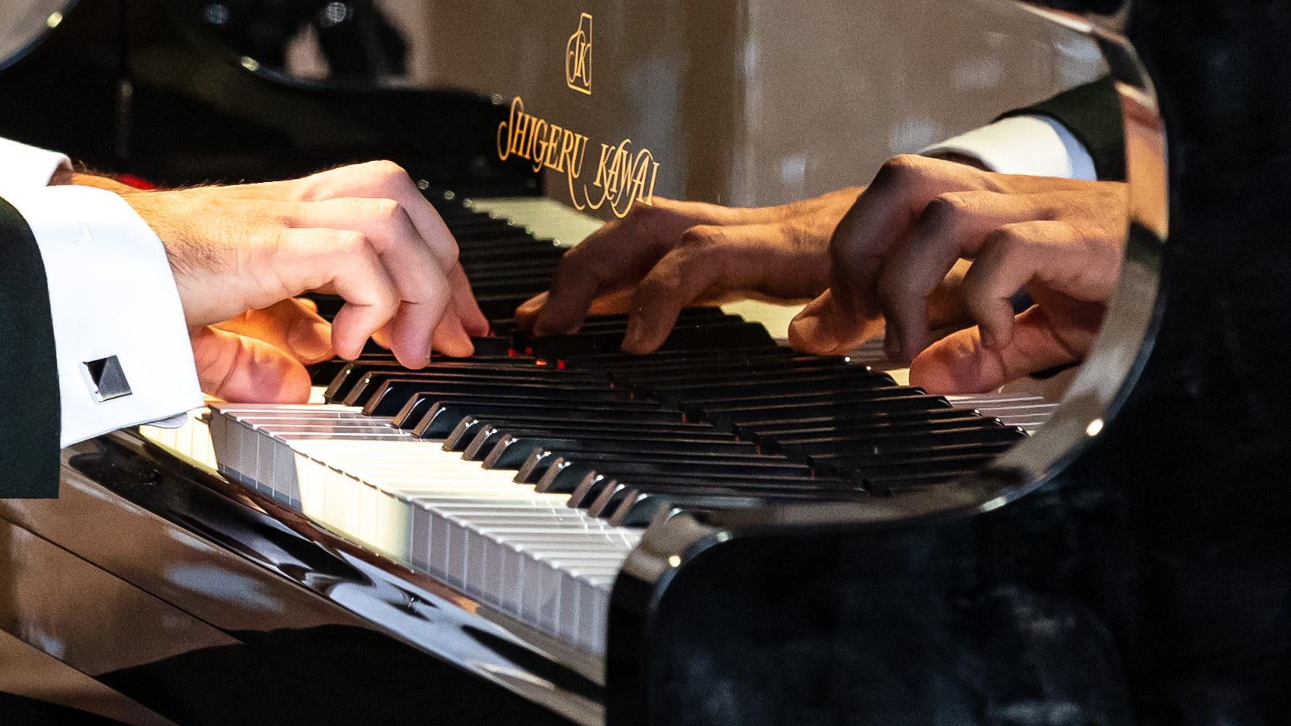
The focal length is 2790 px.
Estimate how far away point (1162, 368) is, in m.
0.98
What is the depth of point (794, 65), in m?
1.15
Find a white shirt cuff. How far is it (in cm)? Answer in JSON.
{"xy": [109, 311], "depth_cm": 113.0}
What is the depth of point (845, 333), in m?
1.11
